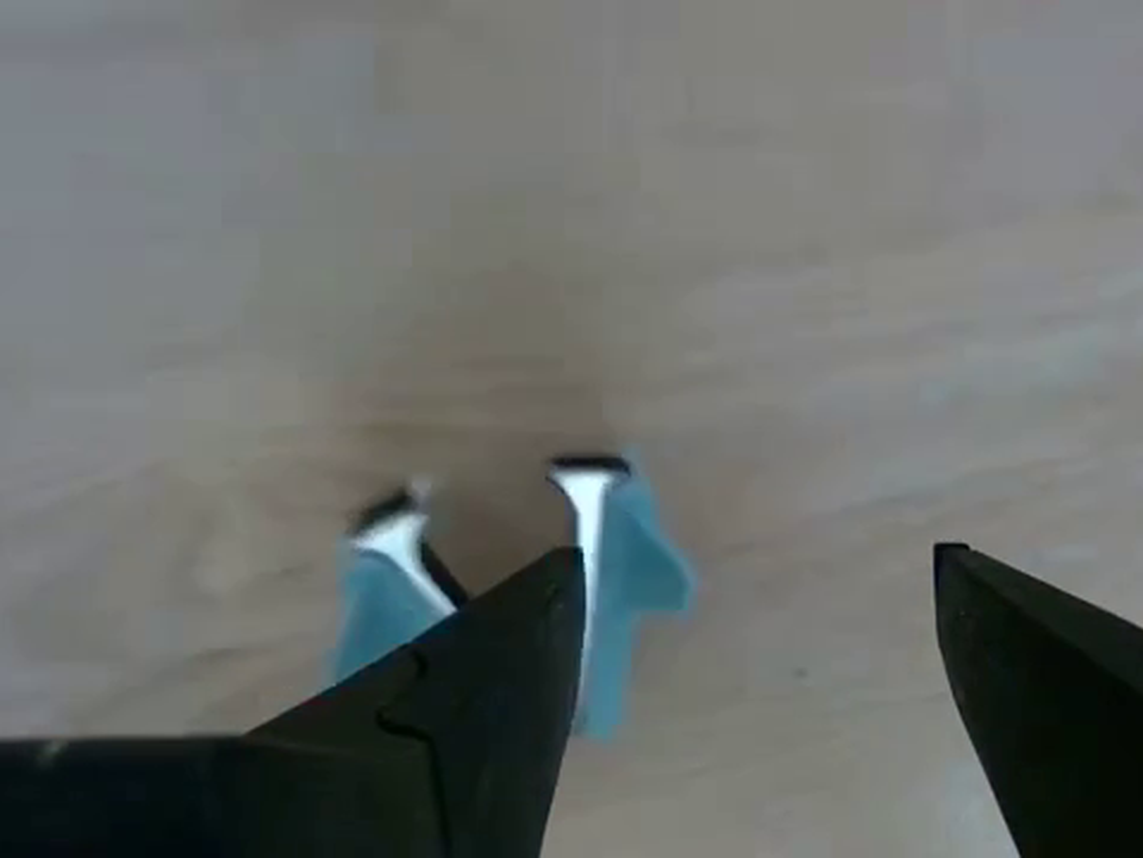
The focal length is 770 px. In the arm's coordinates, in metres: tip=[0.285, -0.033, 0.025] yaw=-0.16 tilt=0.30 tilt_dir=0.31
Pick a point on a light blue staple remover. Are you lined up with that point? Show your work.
Light blue staple remover: pixel (608, 573)
Going straight down, the gripper lands at: (695, 506)
Offset right in the picture ~ -0.017 m
Offset up in the picture ~ -0.009 m
Picture right, in the arm's axes = (cos(yaw), sin(yaw)) = (cos(-0.16), sin(-0.16)) = (0.987, -0.159)
Picture up, in the arm's axes = (-sin(yaw), cos(yaw)) = (0.159, 0.987)
Move = offset right * picture right + offset up * picture up = -0.017 * (0.987, -0.159) + (-0.009) * (0.159, 0.987) = (-0.018, -0.006) m
Target = tip + move = (0.285, -0.033) + (-0.018, -0.006) = (0.267, -0.039) m
Length of the move = sqrt((-0.018)**2 + (-0.006)**2) = 0.019 m
Lined up (within 0.02 m)? 0.019 < 0.02, so yes
